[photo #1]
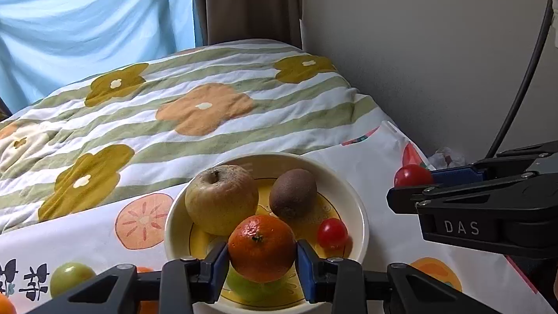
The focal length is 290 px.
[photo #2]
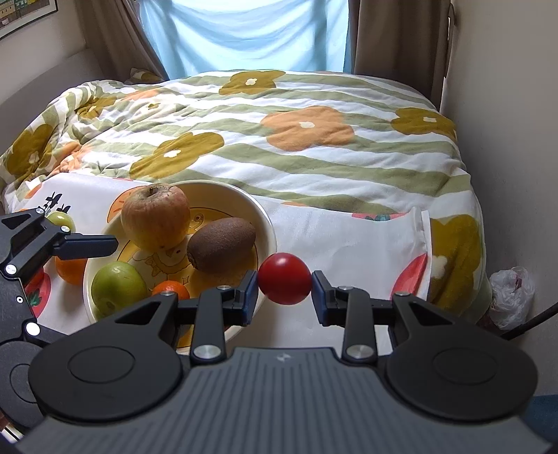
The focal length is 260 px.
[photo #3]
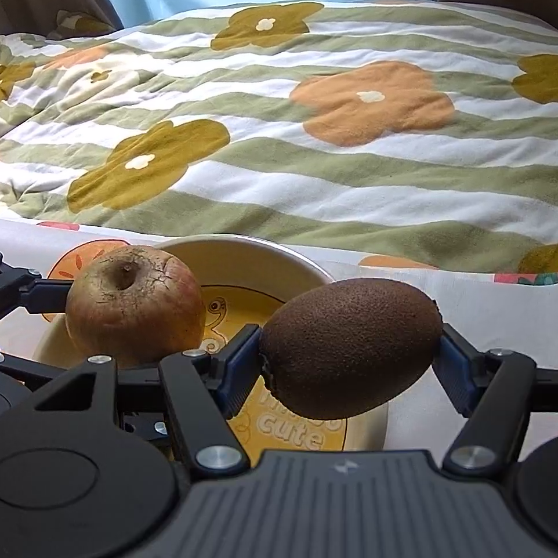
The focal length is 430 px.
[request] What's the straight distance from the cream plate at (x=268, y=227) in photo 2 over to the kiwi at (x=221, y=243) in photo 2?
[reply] Approx. 43 millimetres
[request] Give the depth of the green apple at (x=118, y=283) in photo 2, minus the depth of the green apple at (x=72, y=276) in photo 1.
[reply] -45 millimetres
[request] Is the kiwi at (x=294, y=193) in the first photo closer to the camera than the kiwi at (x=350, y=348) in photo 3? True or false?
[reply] False
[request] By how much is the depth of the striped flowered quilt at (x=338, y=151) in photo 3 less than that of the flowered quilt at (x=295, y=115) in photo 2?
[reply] 153 millimetres
